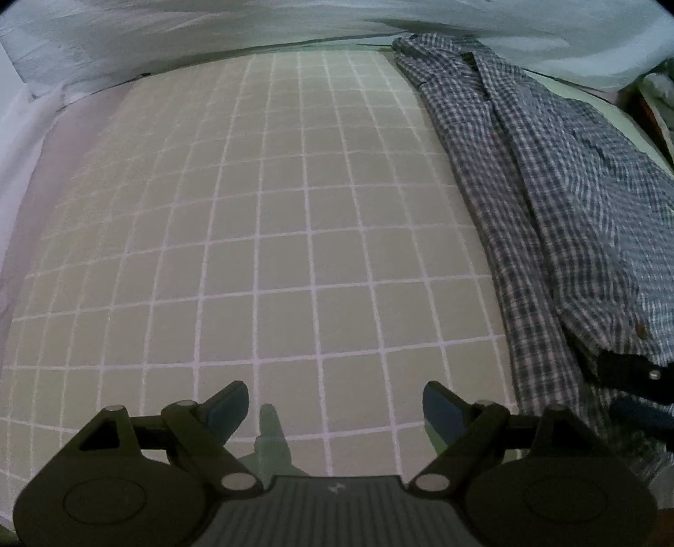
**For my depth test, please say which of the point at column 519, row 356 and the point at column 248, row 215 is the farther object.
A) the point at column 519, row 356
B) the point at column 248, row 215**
B) the point at column 248, row 215

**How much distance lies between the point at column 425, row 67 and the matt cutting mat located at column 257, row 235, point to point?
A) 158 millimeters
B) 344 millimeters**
B) 344 millimeters

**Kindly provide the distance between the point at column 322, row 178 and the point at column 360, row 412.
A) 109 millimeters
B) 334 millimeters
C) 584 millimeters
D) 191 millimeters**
D) 191 millimeters

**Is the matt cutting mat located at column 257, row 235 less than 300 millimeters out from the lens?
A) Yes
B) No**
A) Yes

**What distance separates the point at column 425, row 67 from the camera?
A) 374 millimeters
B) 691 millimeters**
A) 374 millimeters

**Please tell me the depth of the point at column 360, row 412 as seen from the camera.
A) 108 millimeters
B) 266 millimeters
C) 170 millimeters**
C) 170 millimeters

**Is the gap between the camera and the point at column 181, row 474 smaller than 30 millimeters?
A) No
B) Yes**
A) No

